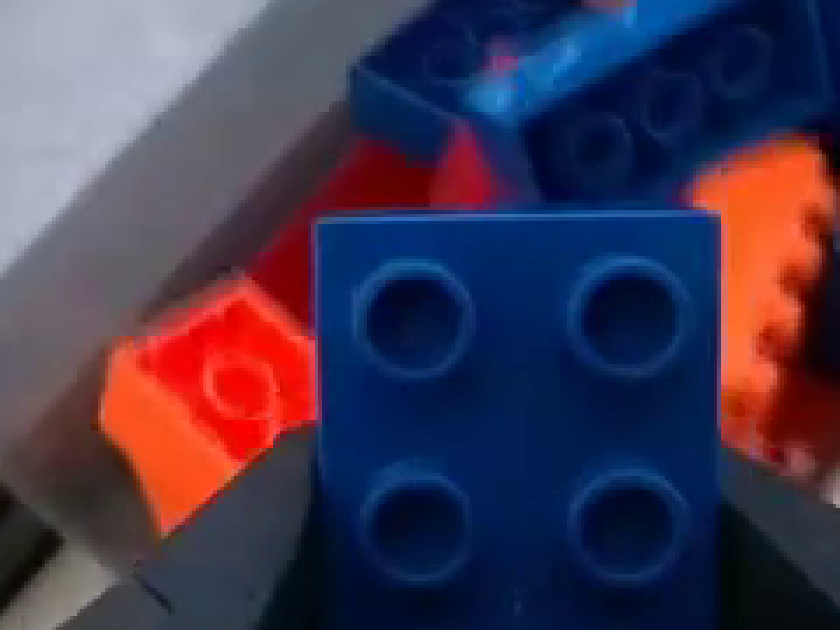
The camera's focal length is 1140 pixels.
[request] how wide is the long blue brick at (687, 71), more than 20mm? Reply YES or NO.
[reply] YES
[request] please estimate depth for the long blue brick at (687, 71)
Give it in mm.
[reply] 200
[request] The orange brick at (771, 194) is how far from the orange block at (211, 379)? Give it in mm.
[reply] 104
